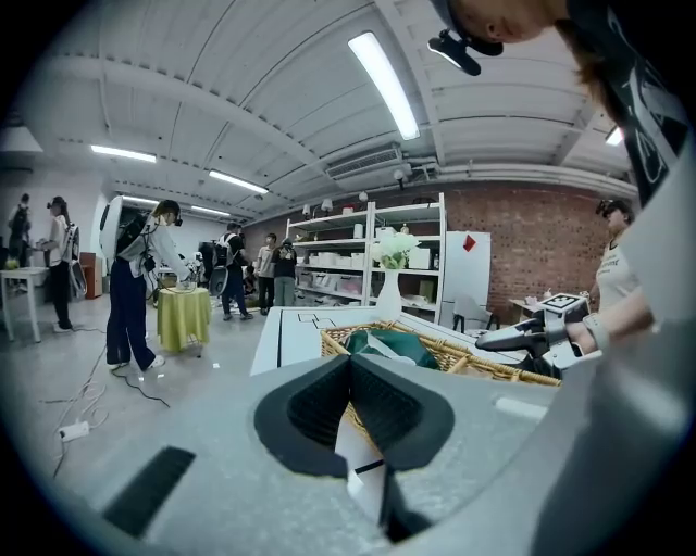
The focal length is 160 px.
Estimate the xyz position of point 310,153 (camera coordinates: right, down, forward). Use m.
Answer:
(-0.650, -2.081, 2.431)

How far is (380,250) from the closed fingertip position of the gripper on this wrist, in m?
0.515

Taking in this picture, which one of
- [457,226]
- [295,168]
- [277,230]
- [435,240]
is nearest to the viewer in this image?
[435,240]

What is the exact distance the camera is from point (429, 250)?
6.359 feet

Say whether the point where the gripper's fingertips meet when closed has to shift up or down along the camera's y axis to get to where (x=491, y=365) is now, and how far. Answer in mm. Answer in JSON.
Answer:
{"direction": "down", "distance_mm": 53}

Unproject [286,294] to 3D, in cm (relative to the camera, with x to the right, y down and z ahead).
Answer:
(-102.2, 35.1, 261.9)

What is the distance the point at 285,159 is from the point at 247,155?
73.5 centimetres

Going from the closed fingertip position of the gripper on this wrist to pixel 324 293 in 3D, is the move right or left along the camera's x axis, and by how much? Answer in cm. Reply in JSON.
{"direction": "left", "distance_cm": 43.8}

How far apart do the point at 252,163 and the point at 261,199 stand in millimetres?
996

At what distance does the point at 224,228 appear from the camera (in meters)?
5.162

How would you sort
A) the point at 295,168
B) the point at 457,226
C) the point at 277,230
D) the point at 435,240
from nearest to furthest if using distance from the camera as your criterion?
the point at 435,240 < the point at 457,226 < the point at 295,168 < the point at 277,230

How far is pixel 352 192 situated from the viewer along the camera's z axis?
3340mm

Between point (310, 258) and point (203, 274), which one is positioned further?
point (203, 274)

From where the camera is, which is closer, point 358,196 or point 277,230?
point 358,196

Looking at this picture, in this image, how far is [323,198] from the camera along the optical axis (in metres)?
3.935

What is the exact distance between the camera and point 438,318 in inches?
72.27

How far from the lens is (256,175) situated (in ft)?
10.211

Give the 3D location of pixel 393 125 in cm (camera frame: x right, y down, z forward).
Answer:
(61.0, -202.1, 173.6)

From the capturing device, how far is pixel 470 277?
169.3cm

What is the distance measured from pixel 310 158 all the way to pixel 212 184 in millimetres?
2867

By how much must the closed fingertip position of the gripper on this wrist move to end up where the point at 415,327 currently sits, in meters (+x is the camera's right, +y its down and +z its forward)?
(0.230, 0.136, 0.428)

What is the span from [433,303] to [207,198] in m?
6.388

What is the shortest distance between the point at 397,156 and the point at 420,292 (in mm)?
2010

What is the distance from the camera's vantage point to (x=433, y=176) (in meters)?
2.294

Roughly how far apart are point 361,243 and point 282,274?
1.374 meters

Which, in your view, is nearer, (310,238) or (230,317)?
(230,317)

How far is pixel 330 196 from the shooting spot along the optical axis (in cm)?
375.1
